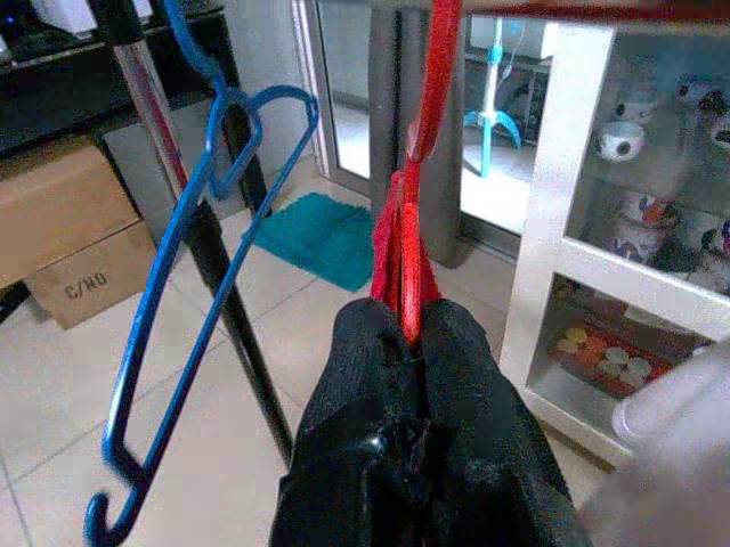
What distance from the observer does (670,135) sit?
21.75 inches

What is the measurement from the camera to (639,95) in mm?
540

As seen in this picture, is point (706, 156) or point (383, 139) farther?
point (383, 139)

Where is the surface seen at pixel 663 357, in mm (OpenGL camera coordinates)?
(499, -144, -758)

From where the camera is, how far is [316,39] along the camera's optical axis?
1.46 m

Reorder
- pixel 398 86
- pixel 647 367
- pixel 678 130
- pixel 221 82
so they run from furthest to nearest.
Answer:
pixel 398 86 → pixel 647 367 → pixel 678 130 → pixel 221 82

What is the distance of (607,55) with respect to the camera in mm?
488

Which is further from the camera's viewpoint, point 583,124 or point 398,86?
point 398,86

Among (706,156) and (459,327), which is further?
(706,156)

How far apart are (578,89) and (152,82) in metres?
0.46

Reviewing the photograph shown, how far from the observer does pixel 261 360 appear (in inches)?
17.84

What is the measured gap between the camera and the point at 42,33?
101.9 centimetres

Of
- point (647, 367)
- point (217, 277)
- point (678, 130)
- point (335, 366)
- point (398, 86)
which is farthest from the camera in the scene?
point (398, 86)

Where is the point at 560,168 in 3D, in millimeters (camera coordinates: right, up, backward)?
(260, 135, -602)

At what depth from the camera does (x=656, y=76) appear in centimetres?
51.9

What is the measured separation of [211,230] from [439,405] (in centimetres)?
31.7

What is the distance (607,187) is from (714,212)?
12.3 centimetres

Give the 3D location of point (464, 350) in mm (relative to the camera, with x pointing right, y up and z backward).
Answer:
(16, -13, -74)

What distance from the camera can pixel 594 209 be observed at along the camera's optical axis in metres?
0.64

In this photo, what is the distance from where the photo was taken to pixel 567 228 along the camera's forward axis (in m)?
0.65

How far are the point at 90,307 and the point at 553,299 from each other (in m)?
1.25

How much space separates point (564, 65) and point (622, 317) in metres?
0.44

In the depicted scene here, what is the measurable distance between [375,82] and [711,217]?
756 mm
